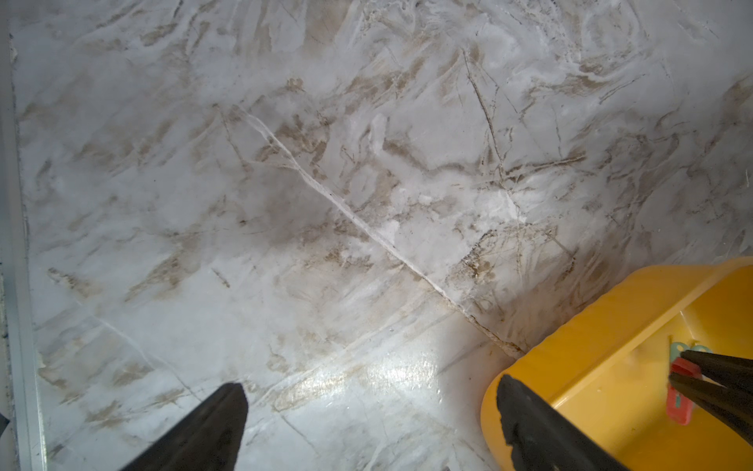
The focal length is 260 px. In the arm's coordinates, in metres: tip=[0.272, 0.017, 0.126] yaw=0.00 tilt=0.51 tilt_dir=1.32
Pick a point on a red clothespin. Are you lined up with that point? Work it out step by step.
Red clothespin: pixel (679, 401)
Spot straight below the gripper: (353, 316)
Gap right in the picture ≈ 0.242 m
Gap up in the picture ≈ -0.057 m
Picture right, in the arm's axes = (cos(yaw), sin(yaw)) = (cos(0.00), sin(0.00)) = (1.000, 0.000)
Picture up, in the arm's axes = (-sin(yaw), cos(yaw)) = (0.000, 1.000)
Move = gap right * picture right + gap up * picture up = 0.242 * (1.000, 0.000) + (-0.057) * (0.000, 1.000) = (0.242, -0.057) m
New position = tip + move = (0.272, 0.017) + (0.242, -0.057) = (0.514, -0.040) m
Distance to move = sqrt(0.242^2 + (-0.057)^2) = 0.249 m
Lined up (within 0.02 m)? 0.249 >= 0.02, so no
